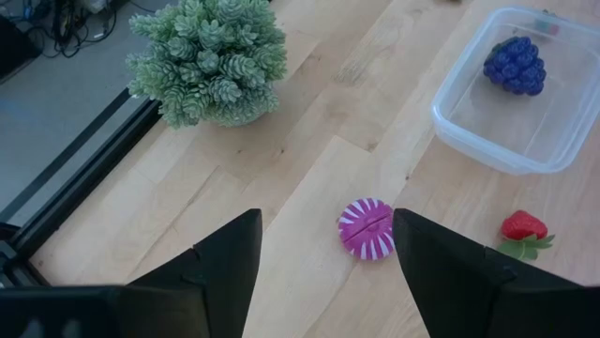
Are the fingertips left or right of the magenta ball from this viewpoint?
[A] right
[B] left
B
As pictured, are the gripper fingers to the left or the right of the bushy green plant?
[A] left
[B] right
B
vertically in the picture, does the magenta ball go down or up to reach the bushy green plant?
[A] up
[B] down
A
